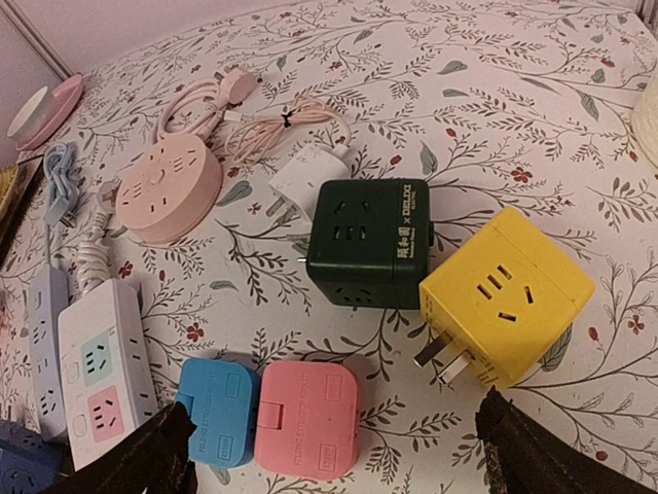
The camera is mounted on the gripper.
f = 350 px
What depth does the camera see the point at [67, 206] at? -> 316 mm.
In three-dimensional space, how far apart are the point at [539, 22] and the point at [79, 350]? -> 545 mm.
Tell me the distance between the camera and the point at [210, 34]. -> 457 mm.
